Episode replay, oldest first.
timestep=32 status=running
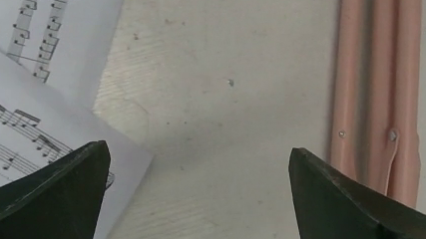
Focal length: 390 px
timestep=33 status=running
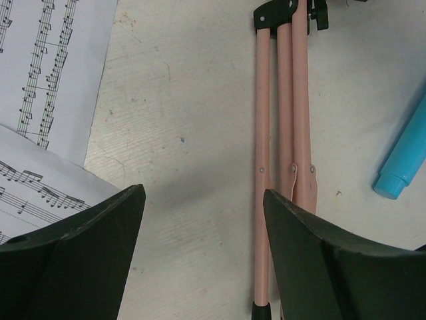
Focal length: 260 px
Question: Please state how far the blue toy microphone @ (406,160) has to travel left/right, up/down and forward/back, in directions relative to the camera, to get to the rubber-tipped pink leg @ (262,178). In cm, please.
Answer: left 16.8 / down 1.9 / back 2.7

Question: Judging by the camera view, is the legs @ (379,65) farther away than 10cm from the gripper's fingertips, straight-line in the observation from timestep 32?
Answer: yes

